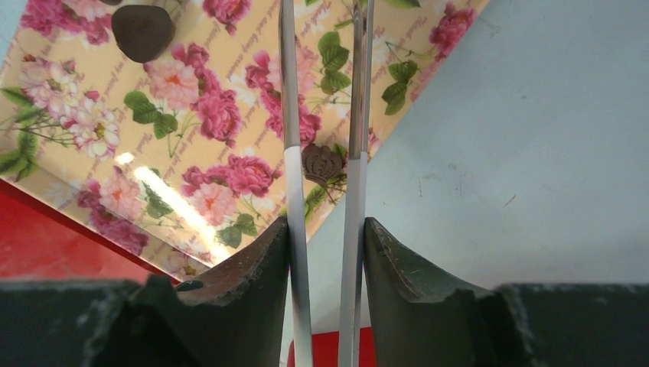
<question>Tell me the distance from the viewpoint to the surface at (93, 17).</question>
<answer>20 centimeters.</answer>
<question>Compute the depth of the surface at (215, 86) in camera coordinates.</question>
<answer>21 centimeters.</answer>
<question>quick check: the surface at (107, 204) or the surface at (234, 339) closer to cam?</question>
<answer>The surface at (234, 339).</answer>
<question>Taking 10 centimeters as the threshold, is the surface at (406, 77) beyond it from the camera? (yes/no)</question>
<answer>Yes.</answer>
